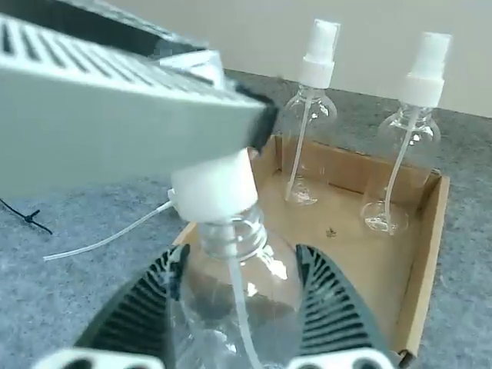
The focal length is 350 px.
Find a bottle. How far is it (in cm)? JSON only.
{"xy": [409, 136], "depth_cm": 22.8}
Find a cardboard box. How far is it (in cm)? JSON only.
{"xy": [390, 269], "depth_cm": 25.4}
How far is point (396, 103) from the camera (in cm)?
43.5
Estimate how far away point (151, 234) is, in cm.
29.1
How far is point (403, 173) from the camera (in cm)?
24.6
